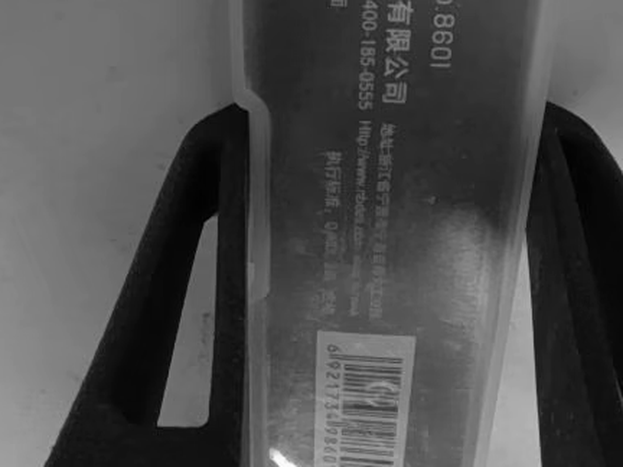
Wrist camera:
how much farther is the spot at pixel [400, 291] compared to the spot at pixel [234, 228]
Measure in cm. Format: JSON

{"answer_cm": 2.5}

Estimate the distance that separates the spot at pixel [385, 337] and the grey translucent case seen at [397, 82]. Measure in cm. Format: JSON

{"answer_cm": 4.5}

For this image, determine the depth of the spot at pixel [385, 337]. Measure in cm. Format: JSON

{"answer_cm": 15.2}

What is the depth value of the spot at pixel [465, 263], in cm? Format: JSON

{"answer_cm": 14.3}

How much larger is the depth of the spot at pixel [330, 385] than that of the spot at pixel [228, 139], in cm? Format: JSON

{"answer_cm": 2.6}

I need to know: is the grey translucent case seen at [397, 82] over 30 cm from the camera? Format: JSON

{"answer": false}

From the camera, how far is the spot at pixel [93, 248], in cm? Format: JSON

{"answer_cm": 13.4}

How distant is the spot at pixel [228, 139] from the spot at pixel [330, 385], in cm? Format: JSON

{"answer_cm": 4.9}

